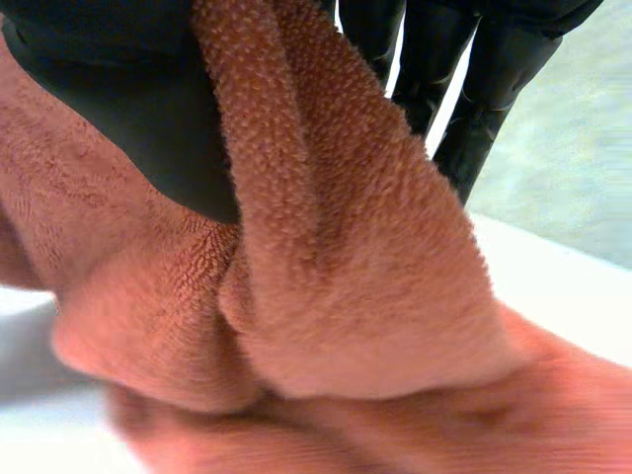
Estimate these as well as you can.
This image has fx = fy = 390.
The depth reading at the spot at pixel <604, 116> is 55.1 cm.
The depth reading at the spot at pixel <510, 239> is 61.1 cm.
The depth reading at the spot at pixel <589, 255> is 57.2 cm.
